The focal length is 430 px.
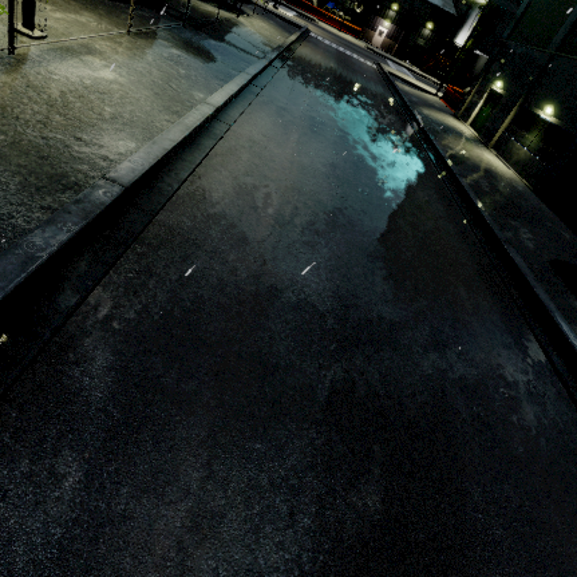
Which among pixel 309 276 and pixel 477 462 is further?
pixel 309 276

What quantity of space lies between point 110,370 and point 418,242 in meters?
7.04

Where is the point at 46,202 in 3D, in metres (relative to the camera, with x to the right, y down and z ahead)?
(-3.02, -1.05, 5.35)

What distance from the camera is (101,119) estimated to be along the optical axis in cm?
790

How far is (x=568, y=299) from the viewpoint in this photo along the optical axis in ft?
34.3

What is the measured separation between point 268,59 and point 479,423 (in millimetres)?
16641

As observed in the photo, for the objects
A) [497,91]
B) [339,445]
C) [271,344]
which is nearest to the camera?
[339,445]

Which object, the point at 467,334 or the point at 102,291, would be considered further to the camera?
the point at 467,334

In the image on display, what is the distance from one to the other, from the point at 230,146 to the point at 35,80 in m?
3.54

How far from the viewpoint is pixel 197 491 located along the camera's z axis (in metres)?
3.02

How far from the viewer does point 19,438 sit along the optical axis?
2.82 m

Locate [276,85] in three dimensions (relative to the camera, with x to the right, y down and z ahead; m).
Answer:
(-0.44, -7.19, 15.79)

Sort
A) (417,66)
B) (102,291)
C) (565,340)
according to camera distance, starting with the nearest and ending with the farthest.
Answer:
(102,291) → (565,340) → (417,66)

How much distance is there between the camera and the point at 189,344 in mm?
4147

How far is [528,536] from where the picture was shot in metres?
3.95

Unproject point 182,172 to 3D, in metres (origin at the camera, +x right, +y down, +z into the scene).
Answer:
(-1.69, -1.84, 6.96)

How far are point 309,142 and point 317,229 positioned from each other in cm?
502

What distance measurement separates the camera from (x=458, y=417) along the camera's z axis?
4.96 meters

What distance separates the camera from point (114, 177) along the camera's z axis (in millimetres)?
5508

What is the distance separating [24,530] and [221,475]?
1307 mm

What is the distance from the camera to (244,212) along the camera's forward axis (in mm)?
6888

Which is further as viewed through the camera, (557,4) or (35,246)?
(557,4)

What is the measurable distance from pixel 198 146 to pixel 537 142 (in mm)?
19709
